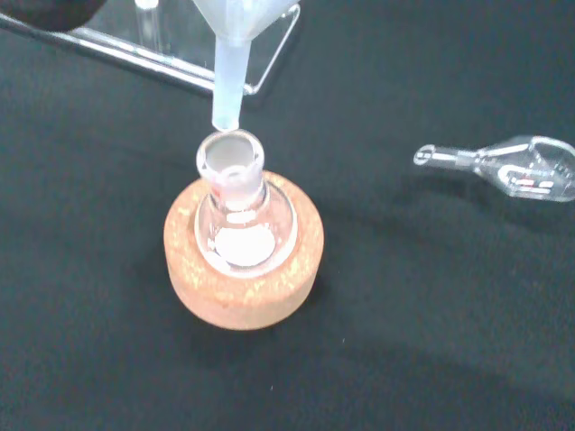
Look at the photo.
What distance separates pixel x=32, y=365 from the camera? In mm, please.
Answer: 255 mm
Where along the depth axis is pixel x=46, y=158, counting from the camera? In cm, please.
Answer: 32 cm
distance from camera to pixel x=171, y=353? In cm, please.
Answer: 27 cm
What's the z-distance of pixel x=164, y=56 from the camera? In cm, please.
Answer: 37 cm
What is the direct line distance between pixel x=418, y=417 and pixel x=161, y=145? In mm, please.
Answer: 207 mm
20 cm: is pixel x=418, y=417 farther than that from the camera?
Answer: yes
